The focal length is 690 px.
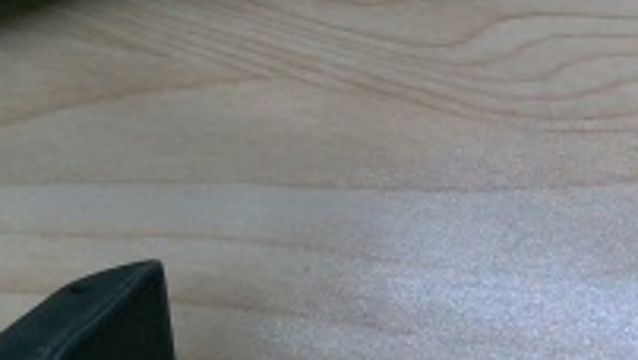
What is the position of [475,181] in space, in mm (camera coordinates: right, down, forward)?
(16, 0, 68)

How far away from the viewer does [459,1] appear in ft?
0.267

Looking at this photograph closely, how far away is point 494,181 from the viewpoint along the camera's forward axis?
0.067m

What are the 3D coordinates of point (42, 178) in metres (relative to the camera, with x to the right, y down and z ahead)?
(-0.027, 0.000, 0.074)

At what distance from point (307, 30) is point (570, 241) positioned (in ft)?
0.126

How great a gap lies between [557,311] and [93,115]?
5.2cm

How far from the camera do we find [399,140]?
0.235 feet

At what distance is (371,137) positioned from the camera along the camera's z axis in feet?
0.237

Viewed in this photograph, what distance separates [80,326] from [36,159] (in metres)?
0.035

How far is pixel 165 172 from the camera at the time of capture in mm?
73

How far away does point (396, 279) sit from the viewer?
63 millimetres

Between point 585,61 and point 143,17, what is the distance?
5.1 cm

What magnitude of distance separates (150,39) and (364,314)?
0.042 metres

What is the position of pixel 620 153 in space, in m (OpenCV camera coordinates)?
(0.031, -0.003, 0.068)

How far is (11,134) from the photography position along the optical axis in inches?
3.07

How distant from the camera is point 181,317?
64 mm

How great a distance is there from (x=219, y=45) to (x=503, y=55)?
0.032m

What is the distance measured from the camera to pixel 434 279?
0.205 feet
